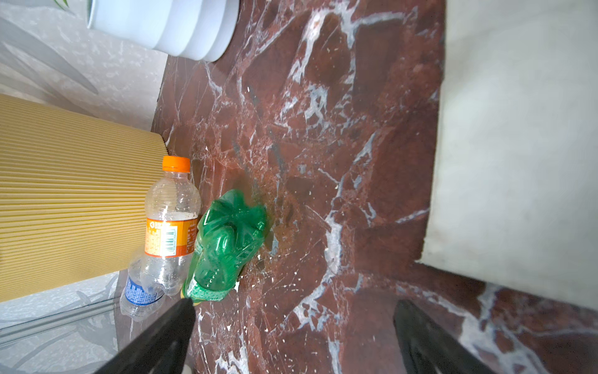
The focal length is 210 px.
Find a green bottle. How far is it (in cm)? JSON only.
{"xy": [231, 227], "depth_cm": 16.5}
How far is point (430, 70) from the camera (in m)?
0.11
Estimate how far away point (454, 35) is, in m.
0.10
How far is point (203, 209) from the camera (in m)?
0.28
